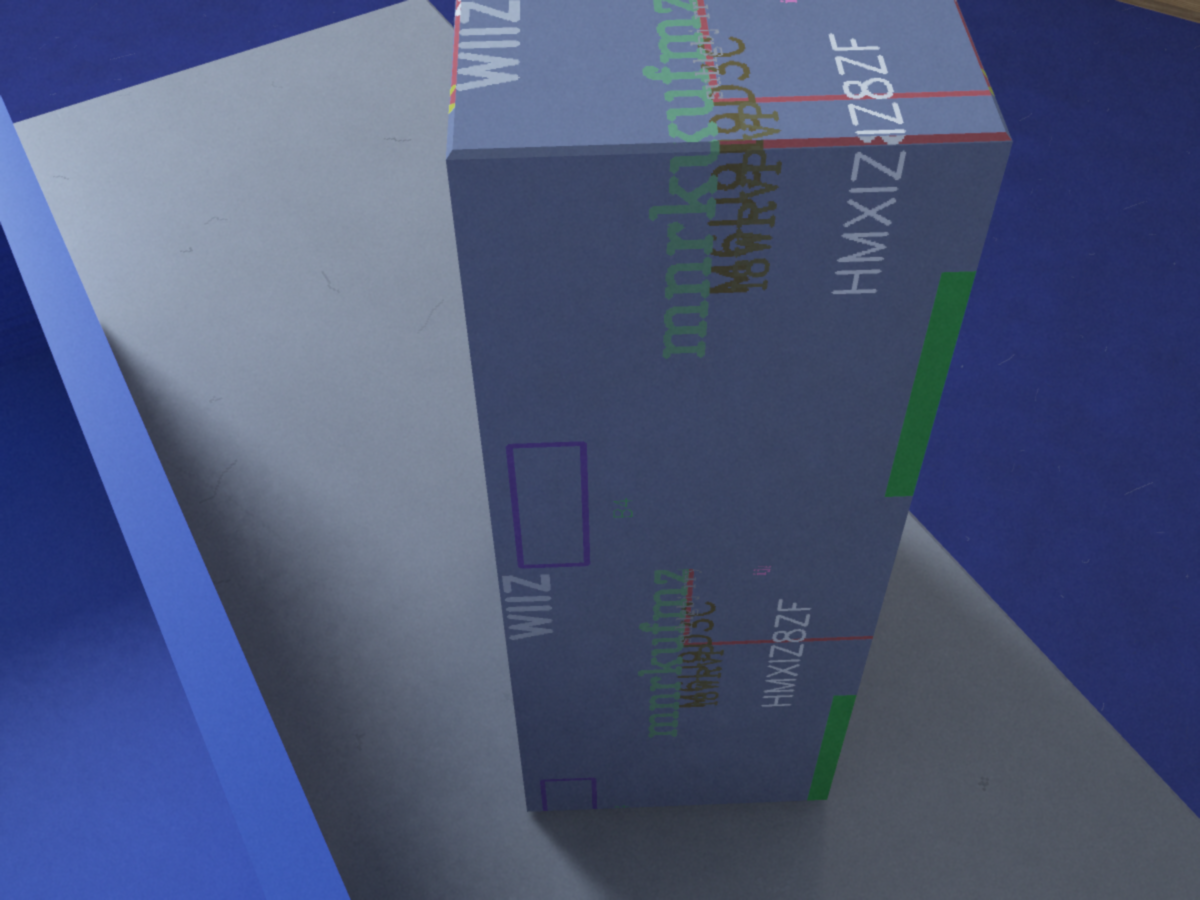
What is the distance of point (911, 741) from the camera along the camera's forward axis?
0.28 meters

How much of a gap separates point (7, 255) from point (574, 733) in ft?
0.66

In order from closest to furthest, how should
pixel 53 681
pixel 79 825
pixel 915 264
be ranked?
pixel 915 264
pixel 79 825
pixel 53 681

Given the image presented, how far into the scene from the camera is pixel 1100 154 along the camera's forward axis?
5.214 feet

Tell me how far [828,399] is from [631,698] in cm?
8.5

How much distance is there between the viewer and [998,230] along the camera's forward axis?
1.50 metres

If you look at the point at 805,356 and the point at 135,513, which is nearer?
the point at 805,356

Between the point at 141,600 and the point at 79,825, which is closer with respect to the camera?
the point at 79,825

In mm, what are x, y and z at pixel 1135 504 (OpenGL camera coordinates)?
(513, -52, -1241)

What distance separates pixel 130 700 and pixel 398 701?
2.35 inches

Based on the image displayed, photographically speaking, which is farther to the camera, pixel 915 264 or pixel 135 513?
pixel 135 513

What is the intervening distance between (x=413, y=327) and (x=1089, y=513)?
1014mm

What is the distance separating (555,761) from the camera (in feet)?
0.84

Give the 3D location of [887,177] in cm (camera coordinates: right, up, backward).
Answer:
(3.3, 3.1, -14.9)

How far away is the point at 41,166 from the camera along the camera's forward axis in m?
0.42

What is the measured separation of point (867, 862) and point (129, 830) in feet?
0.50

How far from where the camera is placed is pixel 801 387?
17.6cm

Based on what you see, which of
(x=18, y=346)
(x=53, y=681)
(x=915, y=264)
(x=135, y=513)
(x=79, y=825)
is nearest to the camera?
(x=915, y=264)

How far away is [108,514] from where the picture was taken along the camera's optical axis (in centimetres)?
32.4

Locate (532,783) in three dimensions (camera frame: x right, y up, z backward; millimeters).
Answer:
(-14, -68, -264)

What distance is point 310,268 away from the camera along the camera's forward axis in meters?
0.39

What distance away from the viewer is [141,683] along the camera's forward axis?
0.29 meters

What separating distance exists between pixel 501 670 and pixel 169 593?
95 mm
